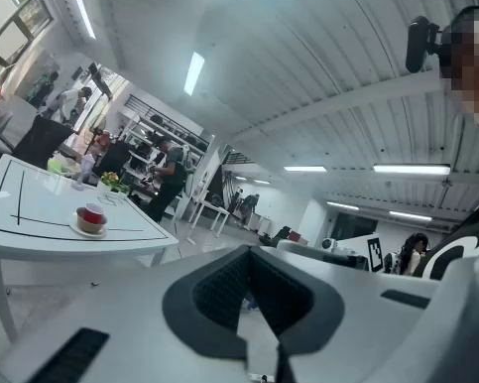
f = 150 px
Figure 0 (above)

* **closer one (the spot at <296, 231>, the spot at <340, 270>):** the spot at <340, 270>
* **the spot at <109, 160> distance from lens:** 7.9 feet
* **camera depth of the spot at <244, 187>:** 17.5 feet
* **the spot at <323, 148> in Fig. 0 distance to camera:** 9.2 feet
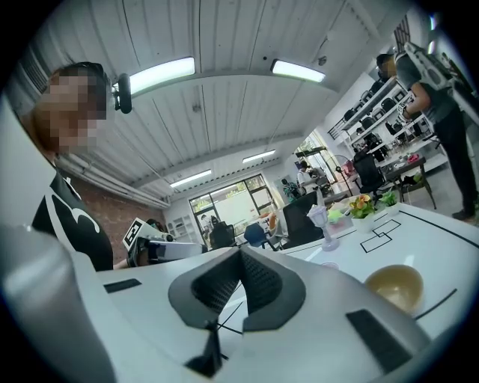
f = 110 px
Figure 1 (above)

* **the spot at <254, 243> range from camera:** 6.9 feet
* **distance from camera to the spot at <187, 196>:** 13.5 feet
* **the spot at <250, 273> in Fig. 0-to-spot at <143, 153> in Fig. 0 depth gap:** 9.8 feet
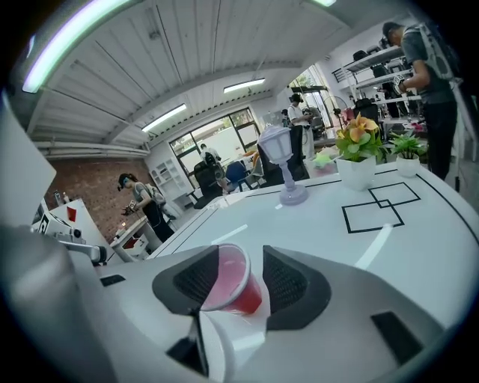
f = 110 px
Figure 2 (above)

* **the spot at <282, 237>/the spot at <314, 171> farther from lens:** the spot at <314, 171>
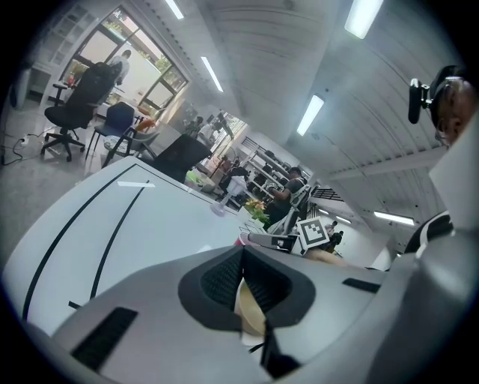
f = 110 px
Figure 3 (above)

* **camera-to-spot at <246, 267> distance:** 0.3 feet
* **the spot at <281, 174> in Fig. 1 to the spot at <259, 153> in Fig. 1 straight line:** 5.1 feet
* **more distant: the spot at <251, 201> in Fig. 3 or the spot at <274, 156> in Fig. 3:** the spot at <274, 156> in Fig. 3
